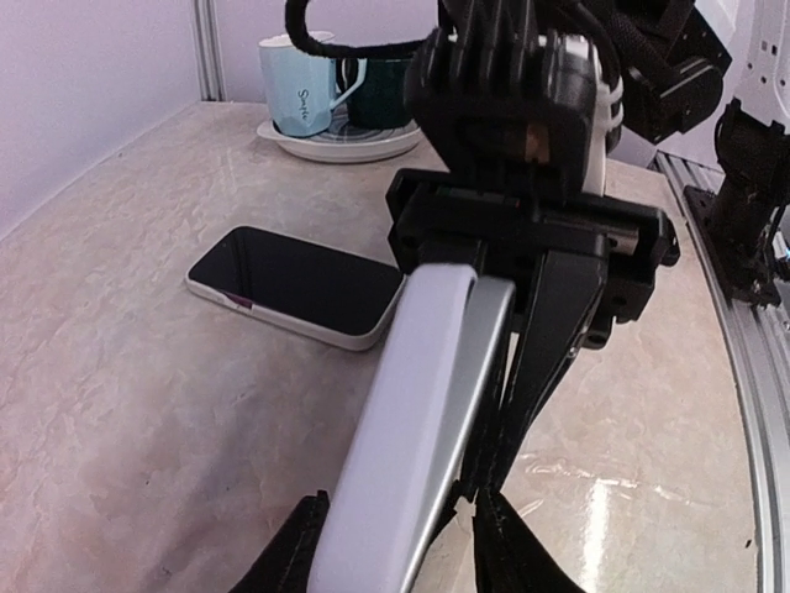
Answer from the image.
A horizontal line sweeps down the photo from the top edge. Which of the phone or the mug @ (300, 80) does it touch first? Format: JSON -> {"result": "the mug"}
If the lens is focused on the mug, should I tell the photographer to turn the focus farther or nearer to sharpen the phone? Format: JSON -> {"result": "nearer"}
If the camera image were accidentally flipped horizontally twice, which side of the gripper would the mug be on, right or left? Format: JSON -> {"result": "left"}
